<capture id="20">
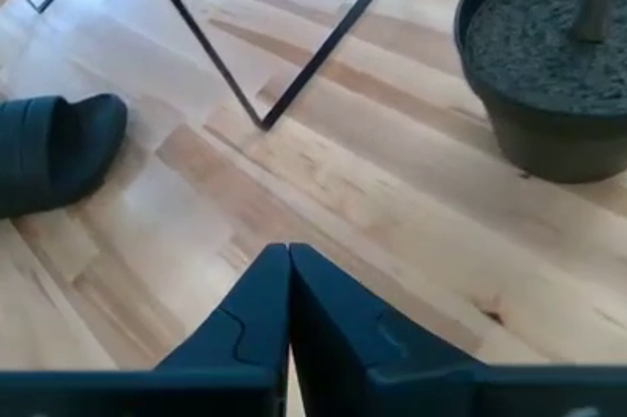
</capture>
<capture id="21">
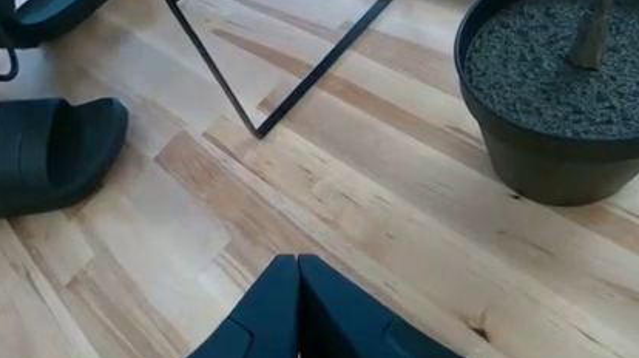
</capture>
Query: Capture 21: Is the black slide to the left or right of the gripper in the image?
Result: Left.
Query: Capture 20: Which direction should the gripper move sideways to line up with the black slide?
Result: Left.
